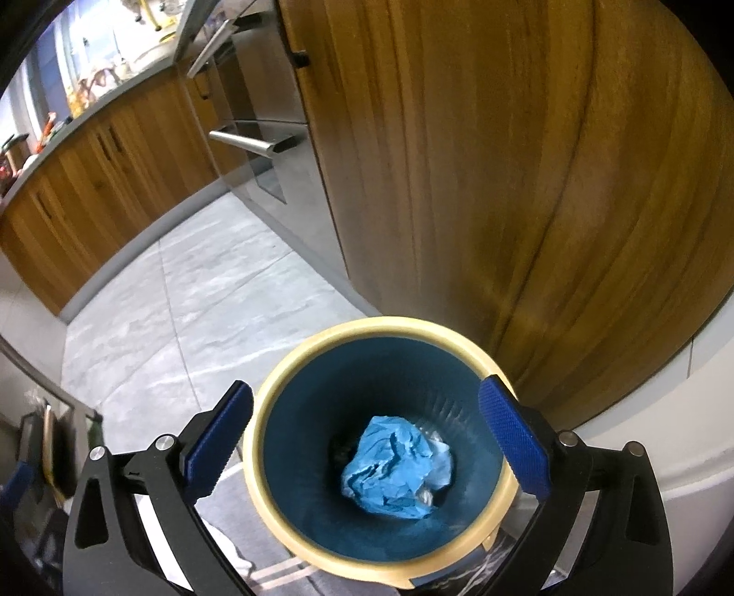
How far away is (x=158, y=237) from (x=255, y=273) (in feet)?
2.660

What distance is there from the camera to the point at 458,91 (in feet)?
0.470

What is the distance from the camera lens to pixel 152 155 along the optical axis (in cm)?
85.8

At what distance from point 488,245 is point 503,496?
0.698 ft

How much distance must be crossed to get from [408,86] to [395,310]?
0.336m

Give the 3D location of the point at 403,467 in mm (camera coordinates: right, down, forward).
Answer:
(46, 206, 309)

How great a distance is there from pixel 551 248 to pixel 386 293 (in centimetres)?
29.5

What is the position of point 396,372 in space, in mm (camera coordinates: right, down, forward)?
(36, 85, 341)

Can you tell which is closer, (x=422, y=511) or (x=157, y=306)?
(x=422, y=511)

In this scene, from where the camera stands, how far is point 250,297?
2.442ft

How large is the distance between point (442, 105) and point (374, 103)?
0.076 m

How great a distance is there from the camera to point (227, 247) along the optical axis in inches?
36.41

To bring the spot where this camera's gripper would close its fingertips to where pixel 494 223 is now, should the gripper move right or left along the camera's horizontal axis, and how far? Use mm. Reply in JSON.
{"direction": "right", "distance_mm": 97}

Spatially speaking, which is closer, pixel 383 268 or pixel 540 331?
pixel 540 331

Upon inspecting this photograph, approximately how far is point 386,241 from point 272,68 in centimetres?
30.2

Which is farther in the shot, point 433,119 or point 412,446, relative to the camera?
point 412,446

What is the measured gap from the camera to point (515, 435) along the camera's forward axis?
76 millimetres

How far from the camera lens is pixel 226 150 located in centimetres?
76.6

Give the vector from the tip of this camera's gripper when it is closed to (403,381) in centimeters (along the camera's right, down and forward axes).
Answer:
(4.5, 6.3, 22.3)

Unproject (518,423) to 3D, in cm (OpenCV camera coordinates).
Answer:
(4.8, 3.9, 7.5)

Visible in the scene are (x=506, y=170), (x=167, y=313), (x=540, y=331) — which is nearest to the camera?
(x=506, y=170)

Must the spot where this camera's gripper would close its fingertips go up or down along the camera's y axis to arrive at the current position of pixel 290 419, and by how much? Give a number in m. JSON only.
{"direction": "down", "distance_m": 0.095}

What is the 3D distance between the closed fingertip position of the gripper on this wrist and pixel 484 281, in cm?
16.9

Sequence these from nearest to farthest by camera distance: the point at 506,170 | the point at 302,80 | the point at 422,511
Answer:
the point at 506,170, the point at 302,80, the point at 422,511

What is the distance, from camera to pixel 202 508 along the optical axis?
38.8 cm

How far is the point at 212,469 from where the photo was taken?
0.223 feet

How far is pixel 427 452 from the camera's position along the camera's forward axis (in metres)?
0.314
